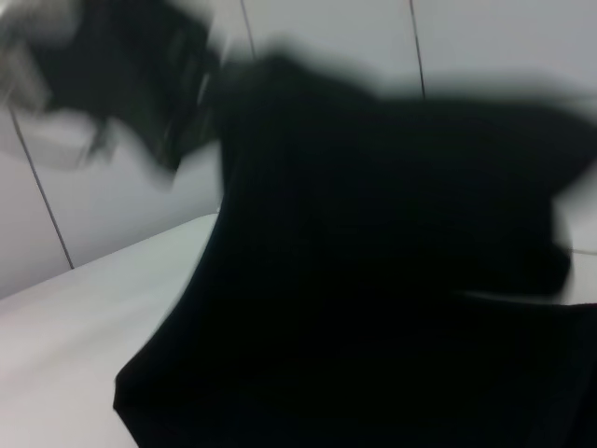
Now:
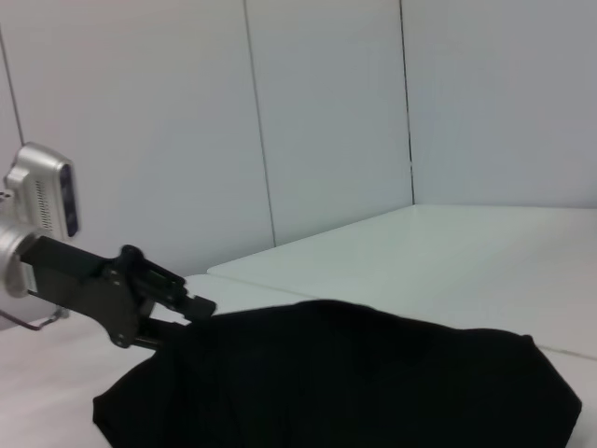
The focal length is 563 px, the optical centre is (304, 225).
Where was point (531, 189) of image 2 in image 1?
[551, 84]
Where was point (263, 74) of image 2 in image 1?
out of view
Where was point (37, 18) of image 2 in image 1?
out of view
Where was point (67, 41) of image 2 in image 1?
out of view
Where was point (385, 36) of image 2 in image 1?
out of view
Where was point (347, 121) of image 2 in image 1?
[347, 34]
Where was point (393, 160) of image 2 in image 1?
[401, 70]
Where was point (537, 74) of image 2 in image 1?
out of view
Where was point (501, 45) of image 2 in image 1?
out of view
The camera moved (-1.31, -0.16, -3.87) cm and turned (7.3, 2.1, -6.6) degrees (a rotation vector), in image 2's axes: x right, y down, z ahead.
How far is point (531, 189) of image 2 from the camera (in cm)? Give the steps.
Same point in image 1: (551, 84)
Lens distortion: small
With the camera's turn undone = (551, 84) rotated by (-7.3, -2.1, 6.6) degrees = (532, 187)
Shift in y = 187 - 189 = -2 px, too small to triangulate
Depth ≈ 111.0 cm
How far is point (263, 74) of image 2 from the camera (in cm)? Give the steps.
Same point in image 1: out of view, so can't triangulate
Depth ≈ 102.4 cm
